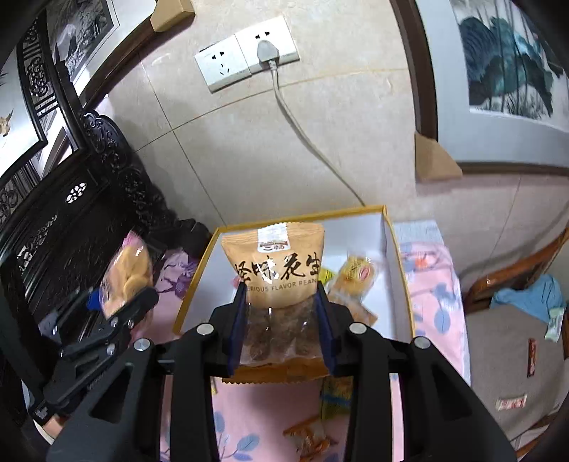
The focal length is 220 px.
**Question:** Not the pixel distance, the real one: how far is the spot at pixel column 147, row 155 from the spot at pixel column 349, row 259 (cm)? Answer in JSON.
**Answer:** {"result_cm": 52.8}

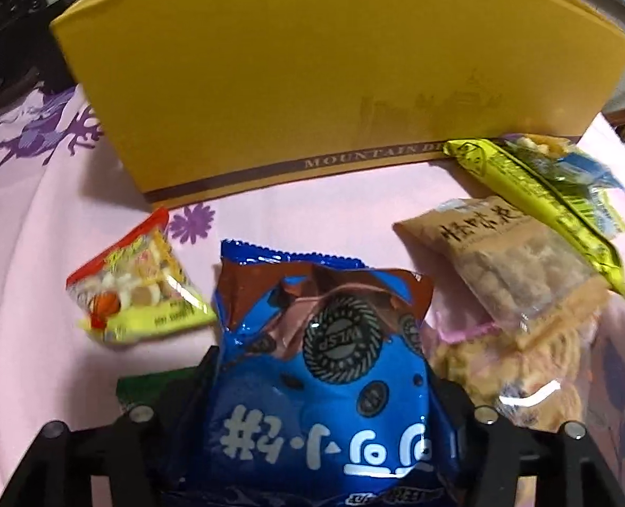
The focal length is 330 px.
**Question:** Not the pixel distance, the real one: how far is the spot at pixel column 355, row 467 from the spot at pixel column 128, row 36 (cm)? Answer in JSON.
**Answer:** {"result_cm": 15.2}

